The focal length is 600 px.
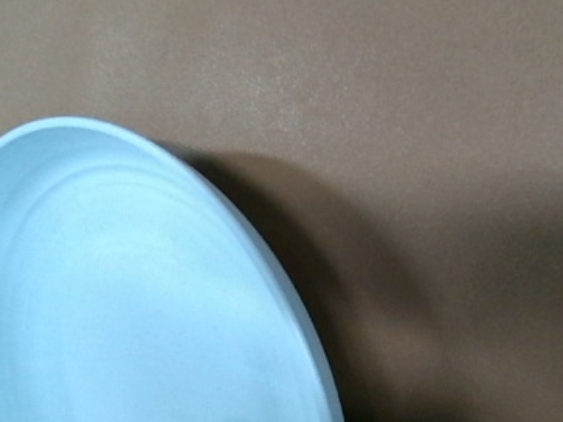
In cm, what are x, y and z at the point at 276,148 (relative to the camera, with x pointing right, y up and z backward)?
(-0.1, 1.8, -17.9)

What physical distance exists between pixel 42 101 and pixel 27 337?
96 millimetres

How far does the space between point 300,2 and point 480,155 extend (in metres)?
0.069

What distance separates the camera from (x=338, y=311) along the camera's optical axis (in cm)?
16.7

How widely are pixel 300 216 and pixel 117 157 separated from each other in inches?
2.67

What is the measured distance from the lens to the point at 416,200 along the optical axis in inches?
5.92

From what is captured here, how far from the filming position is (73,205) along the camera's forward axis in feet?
0.733

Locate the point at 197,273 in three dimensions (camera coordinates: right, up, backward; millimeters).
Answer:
(-26, -20, -193)

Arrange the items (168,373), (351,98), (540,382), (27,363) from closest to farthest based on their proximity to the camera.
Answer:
(540,382), (351,98), (168,373), (27,363)

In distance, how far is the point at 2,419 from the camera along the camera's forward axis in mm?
255

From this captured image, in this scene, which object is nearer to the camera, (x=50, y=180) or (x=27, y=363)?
(x=50, y=180)

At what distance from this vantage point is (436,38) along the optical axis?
146 millimetres

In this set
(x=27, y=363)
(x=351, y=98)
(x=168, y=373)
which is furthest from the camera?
(x=27, y=363)

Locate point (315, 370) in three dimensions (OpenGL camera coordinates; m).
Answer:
(0.008, -0.039, -0.143)

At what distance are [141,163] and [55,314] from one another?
85 millimetres

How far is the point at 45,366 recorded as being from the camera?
24.7cm

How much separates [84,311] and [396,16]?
0.157m

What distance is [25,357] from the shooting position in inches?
9.91

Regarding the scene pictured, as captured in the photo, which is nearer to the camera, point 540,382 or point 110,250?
point 540,382

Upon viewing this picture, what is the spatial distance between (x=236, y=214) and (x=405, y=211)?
4.4 cm

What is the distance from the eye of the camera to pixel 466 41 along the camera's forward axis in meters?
0.141

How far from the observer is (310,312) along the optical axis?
0.568 ft
